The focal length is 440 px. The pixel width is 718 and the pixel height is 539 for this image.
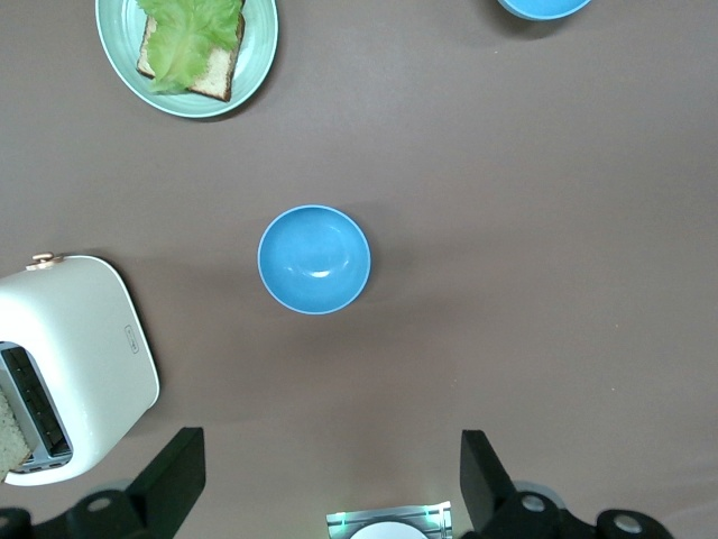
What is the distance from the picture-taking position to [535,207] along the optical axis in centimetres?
55.6

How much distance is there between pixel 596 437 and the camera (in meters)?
0.645

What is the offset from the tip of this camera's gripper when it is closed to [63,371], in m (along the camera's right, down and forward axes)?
(-0.296, 0.037, 0.277)

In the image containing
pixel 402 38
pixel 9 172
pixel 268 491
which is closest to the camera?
pixel 402 38

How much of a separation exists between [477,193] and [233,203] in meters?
0.310

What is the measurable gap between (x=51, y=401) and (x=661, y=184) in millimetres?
755

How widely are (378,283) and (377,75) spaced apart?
0.843 ft

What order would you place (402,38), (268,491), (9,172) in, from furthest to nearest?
(268,491)
(9,172)
(402,38)

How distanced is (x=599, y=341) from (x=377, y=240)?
34.4 cm

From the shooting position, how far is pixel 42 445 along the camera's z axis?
47.0 cm

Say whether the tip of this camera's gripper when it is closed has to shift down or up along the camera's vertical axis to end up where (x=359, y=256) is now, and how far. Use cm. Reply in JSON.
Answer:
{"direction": "up", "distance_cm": 8.4}

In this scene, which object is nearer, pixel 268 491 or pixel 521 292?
pixel 521 292

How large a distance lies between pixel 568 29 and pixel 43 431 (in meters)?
0.746

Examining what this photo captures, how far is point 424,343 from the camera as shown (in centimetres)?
60.3

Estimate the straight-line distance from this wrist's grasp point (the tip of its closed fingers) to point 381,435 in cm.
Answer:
51.0

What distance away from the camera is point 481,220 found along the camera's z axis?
22.05 inches

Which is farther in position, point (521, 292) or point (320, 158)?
point (521, 292)

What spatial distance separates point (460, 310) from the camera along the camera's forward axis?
0.591 meters

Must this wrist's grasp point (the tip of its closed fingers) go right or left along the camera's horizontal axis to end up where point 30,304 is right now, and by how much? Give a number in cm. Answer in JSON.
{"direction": "left", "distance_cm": 31.9}

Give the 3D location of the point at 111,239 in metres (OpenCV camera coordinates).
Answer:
(-0.328, -0.045, 0.564)

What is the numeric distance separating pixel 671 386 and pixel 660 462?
127mm

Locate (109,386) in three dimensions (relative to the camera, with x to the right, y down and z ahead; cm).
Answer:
(-29.3, 13.0, 49.9)

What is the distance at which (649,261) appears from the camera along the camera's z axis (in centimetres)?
57.5

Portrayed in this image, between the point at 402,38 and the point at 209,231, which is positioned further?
the point at 209,231

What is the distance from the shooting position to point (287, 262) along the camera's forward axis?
21.83 inches

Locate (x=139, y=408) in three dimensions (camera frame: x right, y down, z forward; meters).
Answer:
(-0.288, 0.173, 0.559)

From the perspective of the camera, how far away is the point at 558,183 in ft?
1.800
